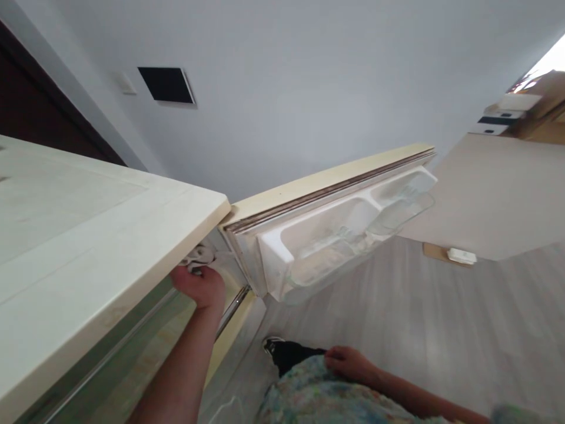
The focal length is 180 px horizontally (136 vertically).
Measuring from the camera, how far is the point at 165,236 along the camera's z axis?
0.158 meters

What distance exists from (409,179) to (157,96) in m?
1.013

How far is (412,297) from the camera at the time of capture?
1544 mm

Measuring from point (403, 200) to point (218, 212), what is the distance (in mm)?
497

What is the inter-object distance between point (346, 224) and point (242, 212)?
0.890 ft

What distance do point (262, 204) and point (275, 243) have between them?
0.073m

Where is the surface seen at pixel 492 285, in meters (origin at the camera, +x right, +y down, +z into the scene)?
(1.879, 0.876, 1.696)

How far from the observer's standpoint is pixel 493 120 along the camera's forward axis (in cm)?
88.8

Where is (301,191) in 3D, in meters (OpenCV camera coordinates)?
(0.027, -0.041, 0.272)

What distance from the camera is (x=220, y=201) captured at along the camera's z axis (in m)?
0.198

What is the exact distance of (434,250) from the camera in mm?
1922

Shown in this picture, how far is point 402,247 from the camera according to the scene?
1938 mm

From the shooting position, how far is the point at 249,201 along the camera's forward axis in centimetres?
24.7

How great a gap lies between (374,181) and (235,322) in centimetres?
70.3

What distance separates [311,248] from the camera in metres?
0.420

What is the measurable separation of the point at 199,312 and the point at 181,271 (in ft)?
0.311

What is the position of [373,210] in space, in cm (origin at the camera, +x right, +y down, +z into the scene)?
(16.7, -0.5, 33.8)

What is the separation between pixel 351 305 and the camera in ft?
4.814
